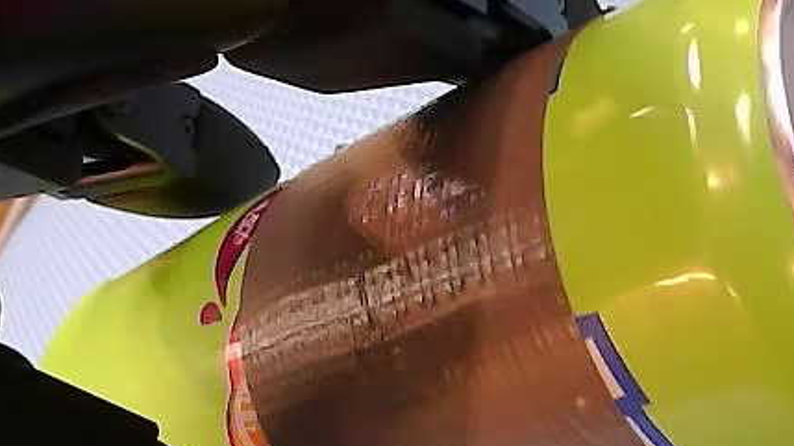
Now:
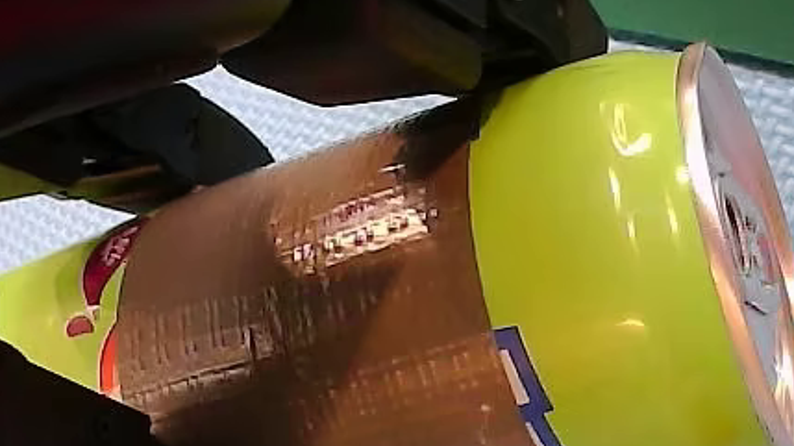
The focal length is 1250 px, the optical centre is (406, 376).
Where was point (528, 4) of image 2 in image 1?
moved
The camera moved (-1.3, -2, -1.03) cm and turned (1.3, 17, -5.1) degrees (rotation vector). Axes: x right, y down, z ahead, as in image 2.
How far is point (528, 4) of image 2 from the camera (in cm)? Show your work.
In image 1: it moved, so can't triangulate
Depth by eye ≈ 13.3 cm
